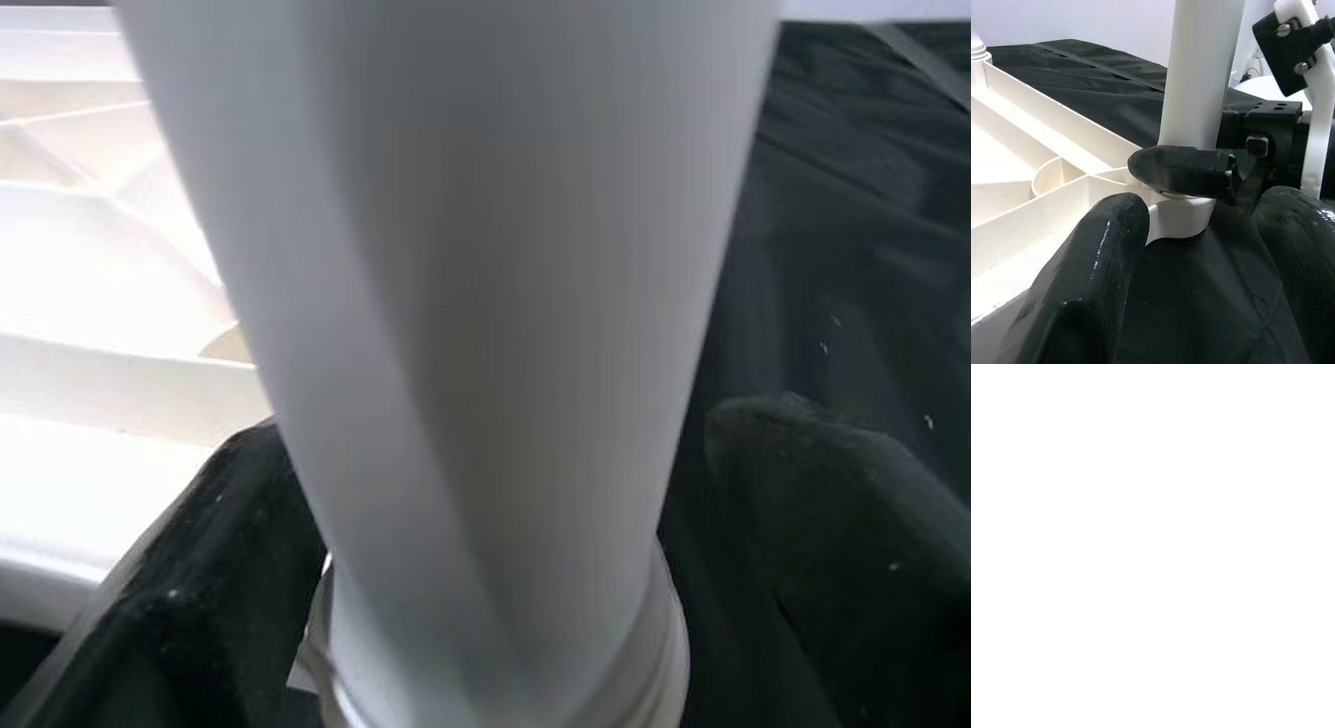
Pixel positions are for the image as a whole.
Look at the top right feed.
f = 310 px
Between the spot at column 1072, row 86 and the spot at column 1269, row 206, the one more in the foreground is the spot at column 1269, row 206.
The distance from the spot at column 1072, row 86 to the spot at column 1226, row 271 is 33.7 cm.
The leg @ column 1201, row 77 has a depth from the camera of 15.3 cm.
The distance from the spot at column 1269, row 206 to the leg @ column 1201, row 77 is 9.3 cm.
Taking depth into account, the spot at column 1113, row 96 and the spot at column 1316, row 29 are 29.7 cm apart.
